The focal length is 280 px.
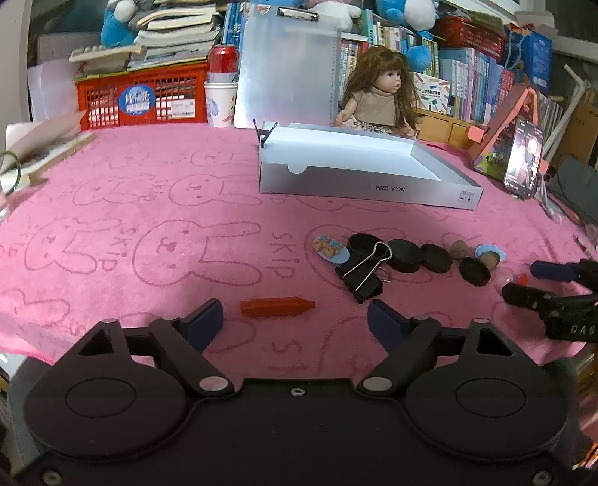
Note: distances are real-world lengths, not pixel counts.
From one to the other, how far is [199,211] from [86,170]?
0.243 meters

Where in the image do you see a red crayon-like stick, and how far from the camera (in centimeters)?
(277, 307), 16.6 centimeters

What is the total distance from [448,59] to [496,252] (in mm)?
646

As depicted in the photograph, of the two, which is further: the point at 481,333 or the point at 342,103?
the point at 342,103

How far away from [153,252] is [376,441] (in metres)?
0.207

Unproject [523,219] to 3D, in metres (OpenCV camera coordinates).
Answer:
(0.380, -0.026, 0.355)

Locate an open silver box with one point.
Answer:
[368,174]

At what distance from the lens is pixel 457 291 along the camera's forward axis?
0.663ft

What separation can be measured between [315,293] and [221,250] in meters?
0.081

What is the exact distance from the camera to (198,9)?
436mm

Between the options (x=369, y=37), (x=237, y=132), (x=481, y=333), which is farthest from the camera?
(x=369, y=37)

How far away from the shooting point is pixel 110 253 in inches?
7.54

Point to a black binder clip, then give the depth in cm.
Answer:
(361, 275), 19.4 cm

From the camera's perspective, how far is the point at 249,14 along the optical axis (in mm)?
477

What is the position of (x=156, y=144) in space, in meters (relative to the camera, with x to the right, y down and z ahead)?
(-0.247, -0.159, 0.427)

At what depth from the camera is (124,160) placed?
14.13 inches

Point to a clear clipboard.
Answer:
(288,71)

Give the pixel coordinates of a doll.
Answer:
[378, 95]

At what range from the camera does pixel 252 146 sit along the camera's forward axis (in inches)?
17.40

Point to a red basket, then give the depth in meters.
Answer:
(144, 97), 0.540 meters

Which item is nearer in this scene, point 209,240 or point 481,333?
point 481,333

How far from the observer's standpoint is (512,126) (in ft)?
1.449

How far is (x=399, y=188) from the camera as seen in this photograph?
312 millimetres
